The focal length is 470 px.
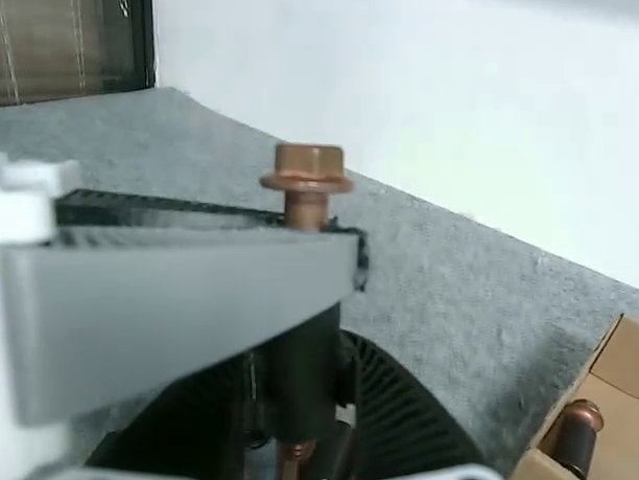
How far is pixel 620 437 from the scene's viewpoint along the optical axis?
26.3 centimetres

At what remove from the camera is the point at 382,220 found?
457 mm

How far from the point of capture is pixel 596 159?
400mm

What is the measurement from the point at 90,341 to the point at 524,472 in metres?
0.19

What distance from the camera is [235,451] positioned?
8.6 cm

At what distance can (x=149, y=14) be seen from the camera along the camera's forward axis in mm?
670

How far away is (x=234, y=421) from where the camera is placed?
0.09 metres

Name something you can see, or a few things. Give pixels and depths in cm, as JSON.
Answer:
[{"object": "black sleeve", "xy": [298, 360], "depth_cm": 11.3}]

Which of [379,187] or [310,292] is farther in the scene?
[379,187]

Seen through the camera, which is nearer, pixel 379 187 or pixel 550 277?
pixel 550 277

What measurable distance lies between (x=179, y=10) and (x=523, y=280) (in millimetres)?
563

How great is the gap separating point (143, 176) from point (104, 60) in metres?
0.32

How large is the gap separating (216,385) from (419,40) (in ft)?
1.45

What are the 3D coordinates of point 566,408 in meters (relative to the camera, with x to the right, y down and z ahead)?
(0.137, 0.094, 0.259)

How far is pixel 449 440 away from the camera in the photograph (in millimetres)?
84

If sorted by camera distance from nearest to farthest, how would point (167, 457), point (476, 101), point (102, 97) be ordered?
point (167, 457) → point (476, 101) → point (102, 97)

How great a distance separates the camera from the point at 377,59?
0.49m

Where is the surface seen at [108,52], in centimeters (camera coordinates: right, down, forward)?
(-30.1, -26.6, 68.4)
